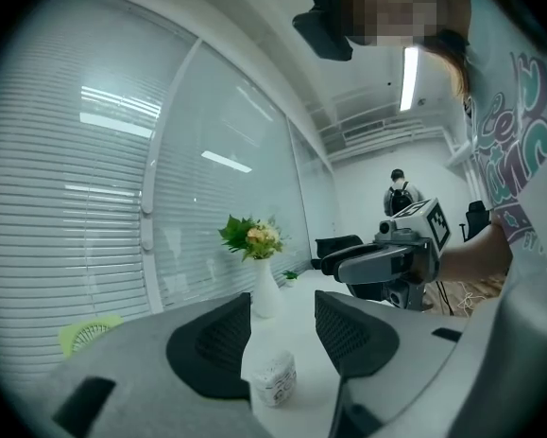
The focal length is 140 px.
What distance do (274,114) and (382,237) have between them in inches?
54.29

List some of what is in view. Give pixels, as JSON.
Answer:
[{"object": "container", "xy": [273, 380]}]

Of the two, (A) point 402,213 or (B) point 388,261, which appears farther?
(A) point 402,213

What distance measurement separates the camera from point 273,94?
1.183 m

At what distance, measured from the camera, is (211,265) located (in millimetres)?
465

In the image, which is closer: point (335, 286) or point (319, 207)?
point (335, 286)

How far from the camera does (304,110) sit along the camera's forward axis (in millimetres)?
2183

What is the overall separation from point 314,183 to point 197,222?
1.450 metres

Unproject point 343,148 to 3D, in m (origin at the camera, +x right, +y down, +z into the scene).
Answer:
(1.546, -1.602, 2.815)

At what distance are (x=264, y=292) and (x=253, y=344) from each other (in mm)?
165

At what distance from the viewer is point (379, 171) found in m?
2.626

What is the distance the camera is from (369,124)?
88.91 inches

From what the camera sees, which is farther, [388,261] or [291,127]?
[291,127]

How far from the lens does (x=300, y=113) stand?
189.3cm

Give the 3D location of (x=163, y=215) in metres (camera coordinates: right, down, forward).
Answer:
(-0.324, -0.013, 0.367)

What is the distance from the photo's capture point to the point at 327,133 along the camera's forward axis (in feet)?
9.103

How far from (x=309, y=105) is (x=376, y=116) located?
4.787ft

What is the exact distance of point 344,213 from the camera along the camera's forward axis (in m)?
2.964
